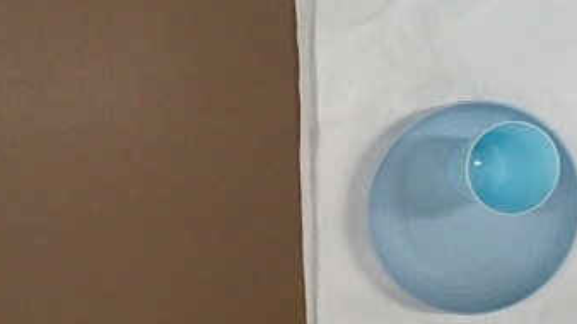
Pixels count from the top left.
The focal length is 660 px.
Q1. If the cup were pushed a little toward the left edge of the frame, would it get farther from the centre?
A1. no

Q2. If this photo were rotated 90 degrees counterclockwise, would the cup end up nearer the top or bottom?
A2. top

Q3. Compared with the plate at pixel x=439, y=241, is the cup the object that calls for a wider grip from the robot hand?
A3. no

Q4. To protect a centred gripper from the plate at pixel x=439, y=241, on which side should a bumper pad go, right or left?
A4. right

